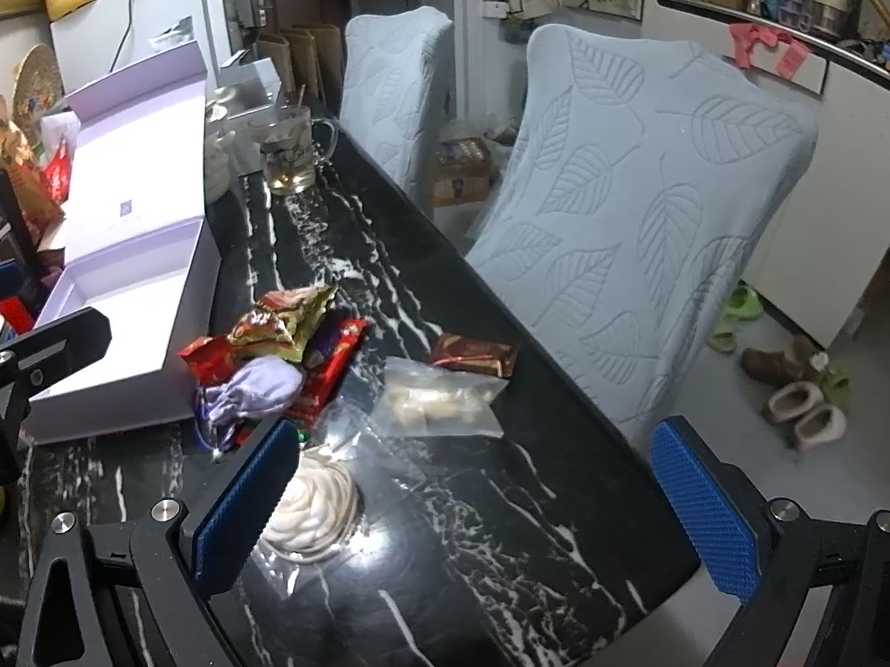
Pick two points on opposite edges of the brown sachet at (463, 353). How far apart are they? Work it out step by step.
Physical span ~ 6.4 cm
Edges: (432, 348), (514, 363)
Span in pixels = sqrt((514 - 432)**2 + (363 - 348)**2) = 83 px
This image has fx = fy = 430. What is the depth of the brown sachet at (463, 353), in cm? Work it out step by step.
Depth = focal length * physical span / span in pixels = 430 * 6.4 / 83 = 33.2 cm
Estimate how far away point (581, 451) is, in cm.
26.9
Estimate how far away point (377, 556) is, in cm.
21.4
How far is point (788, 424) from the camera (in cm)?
101.5
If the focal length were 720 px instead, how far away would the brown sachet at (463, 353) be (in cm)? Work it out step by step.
Depth = focal length * physical span / span in pixels = 720 * 6.4 / 83 = 55.5 cm
